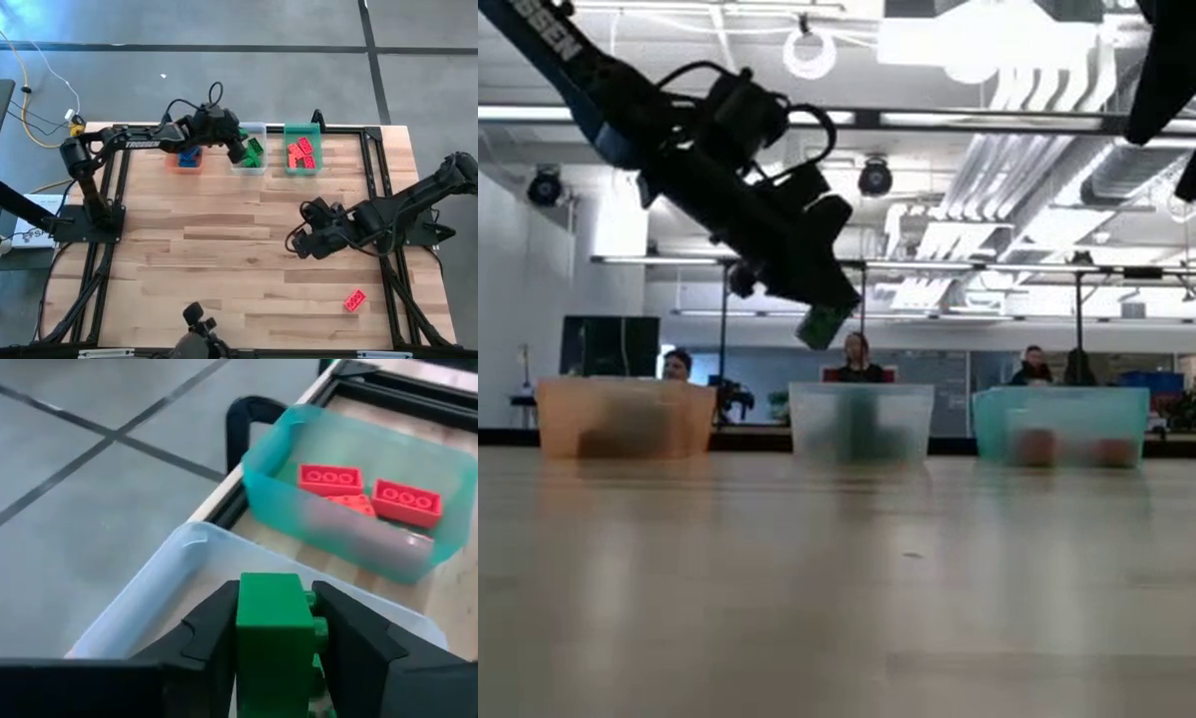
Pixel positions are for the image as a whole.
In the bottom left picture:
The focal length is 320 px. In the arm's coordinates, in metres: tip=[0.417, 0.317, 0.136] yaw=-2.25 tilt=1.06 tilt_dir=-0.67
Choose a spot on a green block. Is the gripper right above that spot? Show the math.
Green block: pixel (274, 630)
Where the gripper would land: (281, 598)
Offset right in the picture ≈ -0.004 m
Offset up in the picture ≈ -0.022 m
Picture right, in the arm's axes = (cos(yaw), sin(yaw)) = (cos(-2.25), sin(-2.25)) = (-0.628, -0.778)
Picture up, in the arm's axes = (-sin(yaw), cos(yaw)) = (0.778, -0.628)
Move = offset right × picture right + offset up × picture up = -0.004 × (-0.628, -0.778) + (-0.022) × (0.778, -0.628) = (-0.015, 0.017) m
New position = tip + move = (0.417, 0.317) + (-0.015, 0.017) = (0.402, 0.334) m
Distance to move = √((-0.015)² + 0.017²) = 0.023 m
Lined up (within 0.02 m)? 0.023 ≥ 0.02, so no
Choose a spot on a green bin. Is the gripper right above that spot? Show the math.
Green bin: pixel (274, 466)
Where the gripper would land: (281, 598)
Offset right in the picture ≈ 0.012 m (measured parallel to the ground, though from here the point appears left of the landing spot)
Offset up in the picture ≈ 0.227 m
Picture right, in the arm's axes = (cos(yaw), sin(yaw)) = (cos(-2.25), sin(-2.25)) = (-0.628, -0.778)
Picture up, in the arm's axes = (-sin(yaw), cos(yaw)) = (0.778, -0.628)
Move = offset right × picture right + offset up × picture up = 0.012 × (-0.628, -0.778) + 0.227 × (0.778, -0.628) = (0.169, -0.152) m
New position = tip + move = (0.417, 0.317) + (0.169, -0.152) = (0.586, 0.165) m
Distance to move = √(0.169² + (-0.152)²) = 0.227 m
Lined up (within 0.02 m)? 0.227 ≥ 0.02, so no
